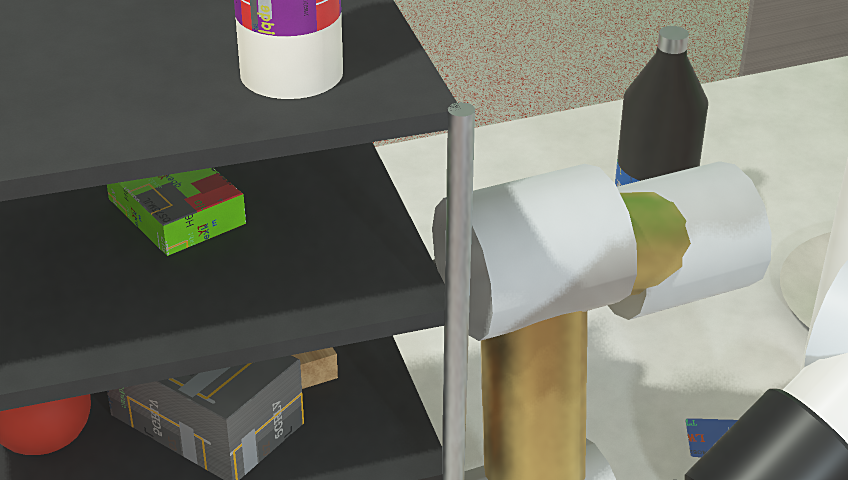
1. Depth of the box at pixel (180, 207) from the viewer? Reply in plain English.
Somewhere near 939 millimetres.
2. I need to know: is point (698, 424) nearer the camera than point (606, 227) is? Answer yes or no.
No.
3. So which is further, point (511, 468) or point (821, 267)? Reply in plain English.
I'd go with point (821, 267).
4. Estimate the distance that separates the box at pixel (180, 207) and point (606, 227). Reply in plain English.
Approximately 282 millimetres.
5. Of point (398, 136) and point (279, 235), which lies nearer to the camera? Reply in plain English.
Point (398, 136).
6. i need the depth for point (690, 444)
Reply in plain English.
1428 millimetres.
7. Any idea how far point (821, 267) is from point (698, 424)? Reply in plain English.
Straight line: 305 millimetres.
